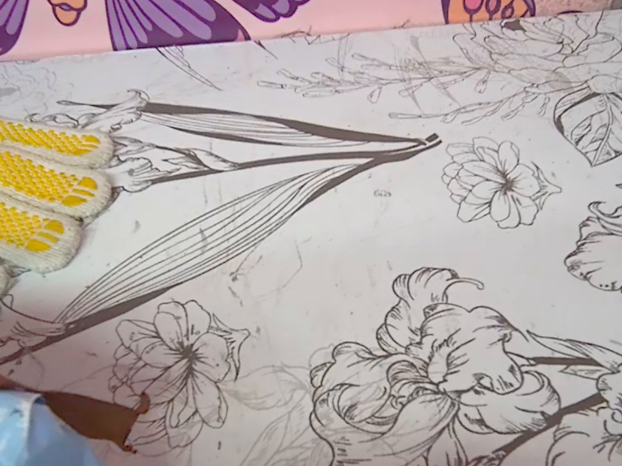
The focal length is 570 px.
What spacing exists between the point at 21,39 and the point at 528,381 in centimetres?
40.3

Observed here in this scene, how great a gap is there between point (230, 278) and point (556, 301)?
0.140m

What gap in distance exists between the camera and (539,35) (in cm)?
38.7

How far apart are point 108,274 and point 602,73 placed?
30.4 cm

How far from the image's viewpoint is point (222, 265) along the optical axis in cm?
25.8

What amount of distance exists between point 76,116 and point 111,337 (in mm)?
162

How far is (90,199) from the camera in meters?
0.283

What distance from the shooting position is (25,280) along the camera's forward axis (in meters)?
0.256

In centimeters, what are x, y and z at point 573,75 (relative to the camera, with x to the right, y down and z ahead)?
(15.9, -8.7, 35.2)

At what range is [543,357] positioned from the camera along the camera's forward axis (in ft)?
0.716

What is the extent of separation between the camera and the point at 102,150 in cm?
30.9

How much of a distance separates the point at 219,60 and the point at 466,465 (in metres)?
0.286

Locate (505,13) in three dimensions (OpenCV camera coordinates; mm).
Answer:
(147, -151, 443)

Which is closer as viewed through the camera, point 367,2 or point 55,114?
point 55,114

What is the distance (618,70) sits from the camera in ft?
1.168

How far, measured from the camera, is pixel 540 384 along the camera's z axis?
210mm

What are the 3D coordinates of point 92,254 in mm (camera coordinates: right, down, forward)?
(-102, 11, 265)

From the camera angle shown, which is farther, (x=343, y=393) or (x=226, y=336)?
(x=226, y=336)

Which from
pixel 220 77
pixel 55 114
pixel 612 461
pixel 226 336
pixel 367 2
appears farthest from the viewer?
pixel 367 2

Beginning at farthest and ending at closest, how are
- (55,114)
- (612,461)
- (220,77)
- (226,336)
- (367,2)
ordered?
(367,2) > (220,77) > (55,114) > (226,336) > (612,461)

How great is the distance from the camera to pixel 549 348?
22.1cm

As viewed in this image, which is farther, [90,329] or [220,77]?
[220,77]

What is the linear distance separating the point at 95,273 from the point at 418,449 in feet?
0.522
